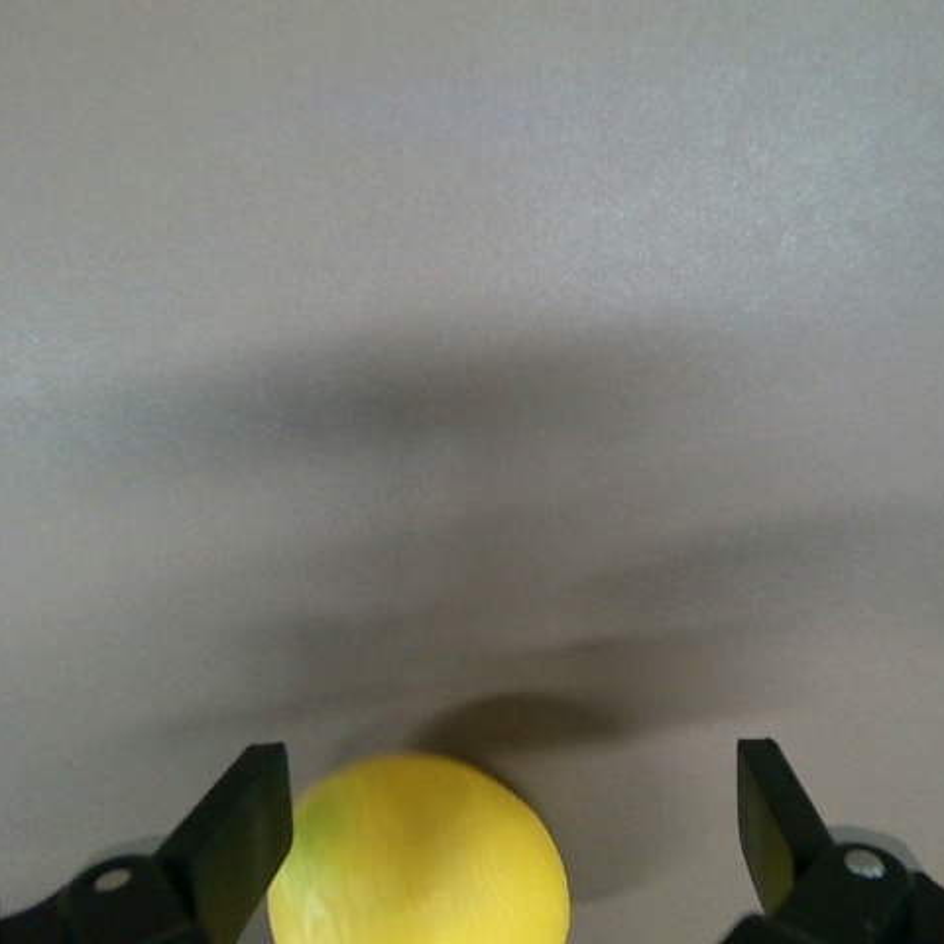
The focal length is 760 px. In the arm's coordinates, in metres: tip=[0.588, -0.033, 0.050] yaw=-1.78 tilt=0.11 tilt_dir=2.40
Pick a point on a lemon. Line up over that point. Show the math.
Lemon: pixel (417, 850)
Going straight down, the gripper lands at: (529, 680)
Error right in the picture: about -0.018 m
Error up in the picture: about -0.012 m
Picture right, in the arm's axes = (cos(yaw), sin(yaw)) = (cos(-1.78), sin(-1.78)) = (-0.208, -0.978)
Picture up, in the arm's axes = (-sin(yaw), cos(yaw)) = (0.978, -0.208)
Move = error right * picture right + error up * picture up = -0.018 * (-0.208, -0.978) + (-0.012) * (0.978, -0.208) = (-0.008, 0.020) m
New position = tip + move = (0.588, -0.033) + (-0.008, 0.020) = (0.580, -0.013) m
Length of the move = sqrt((-0.008)^2 + 0.020^2) = 0.022 m
Already lined up (within 0.02 m)? 0.022 >= 0.02, so no
